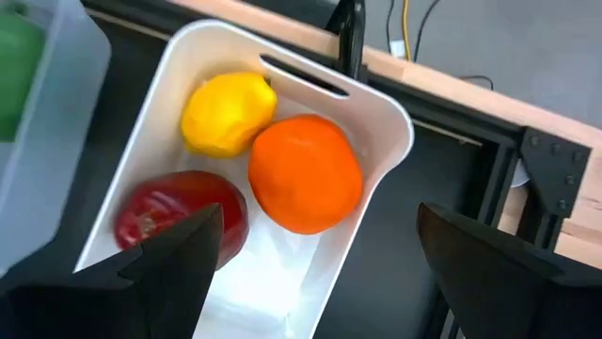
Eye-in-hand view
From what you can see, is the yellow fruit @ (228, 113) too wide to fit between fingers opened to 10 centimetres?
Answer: No.
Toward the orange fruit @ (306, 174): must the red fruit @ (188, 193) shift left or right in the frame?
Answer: Right.
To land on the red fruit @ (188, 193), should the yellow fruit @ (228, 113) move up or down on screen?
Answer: Down.
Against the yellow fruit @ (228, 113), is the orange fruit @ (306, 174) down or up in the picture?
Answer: Down.
